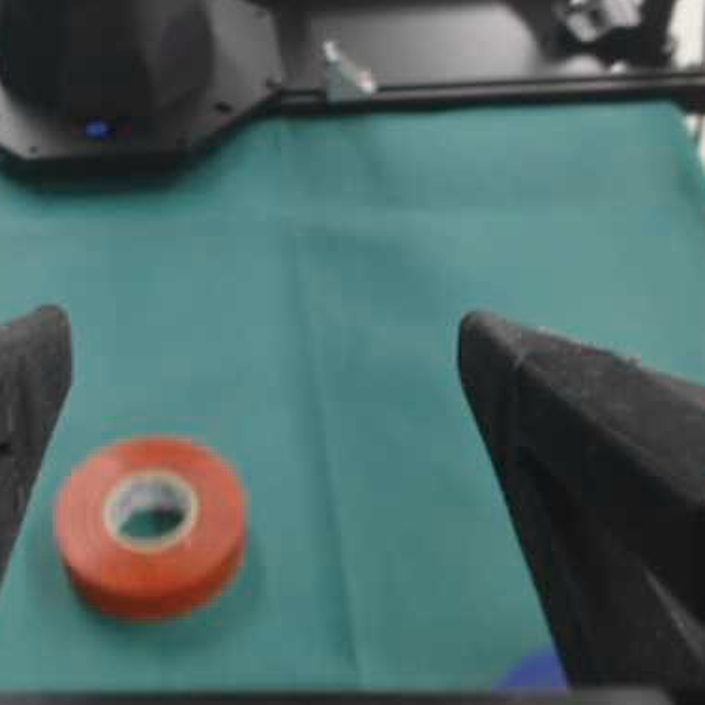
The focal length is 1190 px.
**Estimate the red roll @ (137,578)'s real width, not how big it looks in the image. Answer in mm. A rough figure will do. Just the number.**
75

